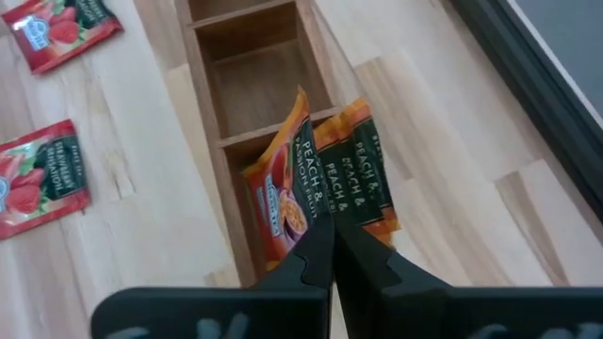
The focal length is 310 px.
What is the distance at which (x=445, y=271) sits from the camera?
193 mm

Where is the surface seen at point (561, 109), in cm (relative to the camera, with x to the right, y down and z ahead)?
(17.0, -4.1, 19.9)

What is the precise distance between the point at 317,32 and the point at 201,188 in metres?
0.12

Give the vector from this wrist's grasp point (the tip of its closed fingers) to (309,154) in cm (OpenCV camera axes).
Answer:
(-0.8, -2.5, 1.7)

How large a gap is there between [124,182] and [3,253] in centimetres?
8.8

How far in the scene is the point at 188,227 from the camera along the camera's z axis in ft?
0.66

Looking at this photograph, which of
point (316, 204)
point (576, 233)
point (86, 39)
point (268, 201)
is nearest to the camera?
point (316, 204)

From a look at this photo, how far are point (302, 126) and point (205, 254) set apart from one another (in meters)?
0.12

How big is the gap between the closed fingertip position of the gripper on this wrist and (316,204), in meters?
0.01

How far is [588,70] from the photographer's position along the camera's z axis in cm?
22.5

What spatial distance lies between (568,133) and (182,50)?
0.28 meters

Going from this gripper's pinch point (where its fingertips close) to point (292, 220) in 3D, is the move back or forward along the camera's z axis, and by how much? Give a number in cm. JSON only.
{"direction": "forward", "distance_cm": 2.8}

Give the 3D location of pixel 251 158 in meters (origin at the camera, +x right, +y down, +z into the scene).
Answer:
(-0.030, -0.007, 0.179)

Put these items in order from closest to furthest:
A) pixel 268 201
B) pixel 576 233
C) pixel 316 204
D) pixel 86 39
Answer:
pixel 316 204 → pixel 268 201 → pixel 576 233 → pixel 86 39

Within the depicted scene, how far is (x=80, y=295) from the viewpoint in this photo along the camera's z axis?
0.19 meters

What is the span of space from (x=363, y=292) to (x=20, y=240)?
0.24 metres

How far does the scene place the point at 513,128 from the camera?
214 millimetres

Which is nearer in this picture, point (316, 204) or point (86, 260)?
point (316, 204)

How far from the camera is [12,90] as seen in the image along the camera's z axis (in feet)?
0.74

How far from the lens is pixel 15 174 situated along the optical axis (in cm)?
20.7

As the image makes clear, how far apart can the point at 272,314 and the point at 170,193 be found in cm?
19.2

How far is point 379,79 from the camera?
224mm

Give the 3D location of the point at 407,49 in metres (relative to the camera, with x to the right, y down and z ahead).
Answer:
(0.079, -0.092, 0.229)

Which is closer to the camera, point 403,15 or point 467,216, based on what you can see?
point 467,216

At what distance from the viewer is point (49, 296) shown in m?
0.19

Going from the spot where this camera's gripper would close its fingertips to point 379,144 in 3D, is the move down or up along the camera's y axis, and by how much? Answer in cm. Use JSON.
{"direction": "up", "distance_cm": 3.1}

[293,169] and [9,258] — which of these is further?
[9,258]
